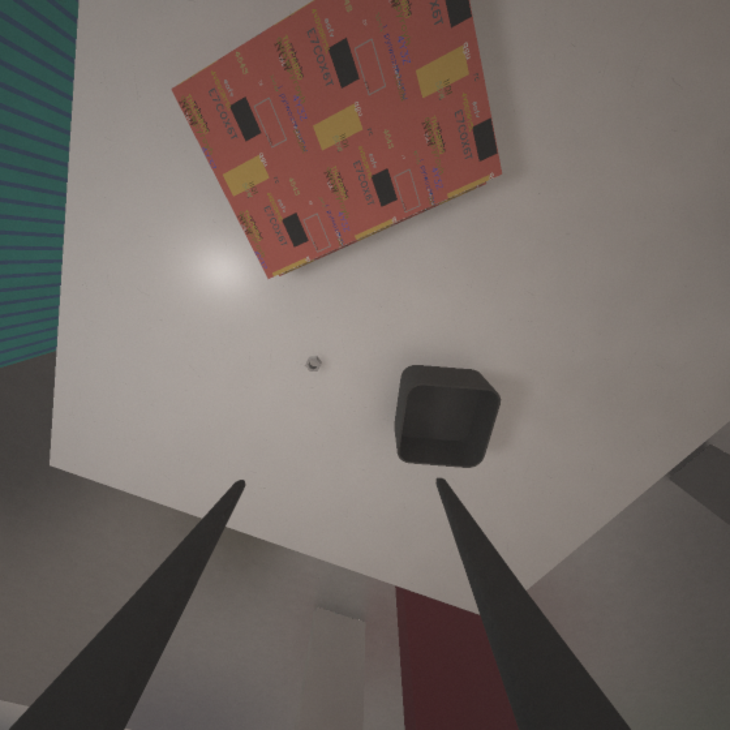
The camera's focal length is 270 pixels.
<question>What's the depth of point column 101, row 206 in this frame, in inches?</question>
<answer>Approx. 10.6 in</answer>
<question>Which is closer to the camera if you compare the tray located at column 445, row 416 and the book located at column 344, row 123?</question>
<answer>The book</answer>
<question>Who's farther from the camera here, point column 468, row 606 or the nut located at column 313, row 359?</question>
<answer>Point column 468, row 606</answer>
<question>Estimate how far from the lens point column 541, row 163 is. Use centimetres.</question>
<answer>Approx. 24.6 cm</answer>
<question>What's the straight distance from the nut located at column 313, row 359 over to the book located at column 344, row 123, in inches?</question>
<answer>Approx. 8.3 in</answer>
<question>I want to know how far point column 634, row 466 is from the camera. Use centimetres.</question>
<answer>Approx. 36.7 cm</answer>
